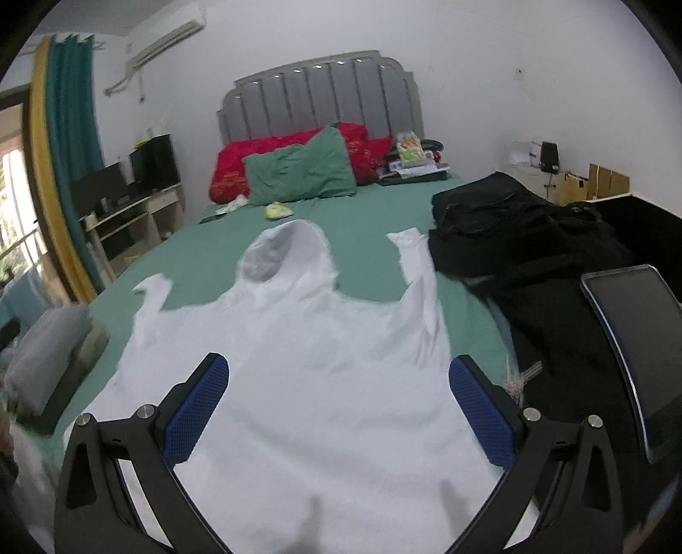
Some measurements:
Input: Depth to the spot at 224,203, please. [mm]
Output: The camera is 1417 millimetres from the spot at 224,203.
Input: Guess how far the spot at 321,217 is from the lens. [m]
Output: Close to 0.87 metres.
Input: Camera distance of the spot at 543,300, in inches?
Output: I'd estimate 10 inches.
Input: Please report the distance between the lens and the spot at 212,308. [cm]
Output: Approximately 46 centimetres.
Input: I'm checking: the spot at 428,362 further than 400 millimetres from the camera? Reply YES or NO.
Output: NO
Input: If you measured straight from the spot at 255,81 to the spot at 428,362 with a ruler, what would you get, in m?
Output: roughly 1.95 metres
